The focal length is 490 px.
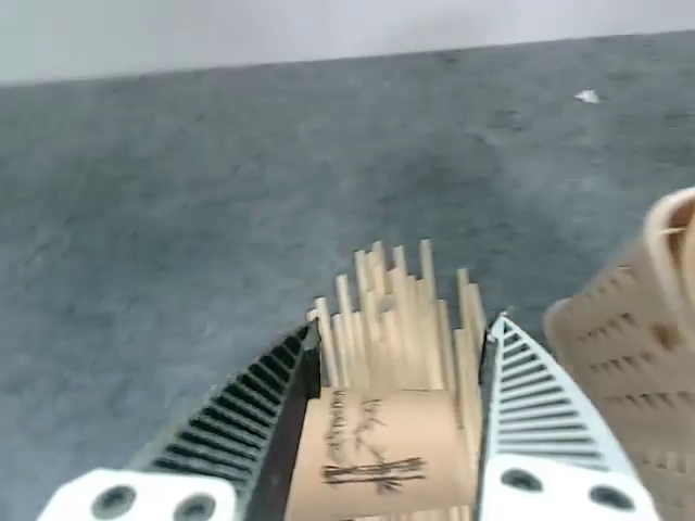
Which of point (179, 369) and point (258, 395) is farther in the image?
point (179, 369)

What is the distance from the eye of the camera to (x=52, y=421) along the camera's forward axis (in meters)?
0.337

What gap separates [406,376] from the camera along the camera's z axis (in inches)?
13.22

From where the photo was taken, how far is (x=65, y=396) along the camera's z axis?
34.3cm

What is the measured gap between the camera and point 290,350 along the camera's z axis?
0.412 ft

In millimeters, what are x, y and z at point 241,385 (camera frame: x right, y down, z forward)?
(-21, 28, 106)

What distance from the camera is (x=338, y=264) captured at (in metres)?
0.369

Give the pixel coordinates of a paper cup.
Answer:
(379, 446)

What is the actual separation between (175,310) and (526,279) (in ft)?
0.838

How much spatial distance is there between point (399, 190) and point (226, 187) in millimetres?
136

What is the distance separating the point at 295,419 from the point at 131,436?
26.9 cm

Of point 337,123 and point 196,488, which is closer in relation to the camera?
point 196,488

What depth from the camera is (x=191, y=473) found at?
0.083m

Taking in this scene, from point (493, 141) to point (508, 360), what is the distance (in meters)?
0.311

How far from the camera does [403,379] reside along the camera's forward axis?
33.6 centimetres

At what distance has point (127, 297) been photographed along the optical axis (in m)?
0.368

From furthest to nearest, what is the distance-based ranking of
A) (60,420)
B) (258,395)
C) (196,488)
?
(60,420), (258,395), (196,488)

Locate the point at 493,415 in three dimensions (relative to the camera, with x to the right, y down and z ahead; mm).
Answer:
(30, 31, 95)
